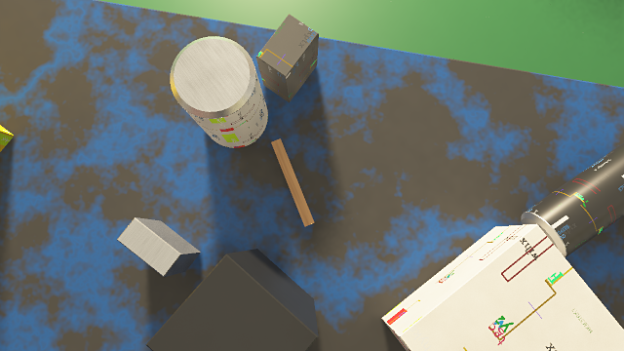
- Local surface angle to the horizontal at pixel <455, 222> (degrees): 0
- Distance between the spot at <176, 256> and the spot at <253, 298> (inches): 5.2
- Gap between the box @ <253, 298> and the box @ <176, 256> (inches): 1.5
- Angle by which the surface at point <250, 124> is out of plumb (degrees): 0
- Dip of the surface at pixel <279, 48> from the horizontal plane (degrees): 0
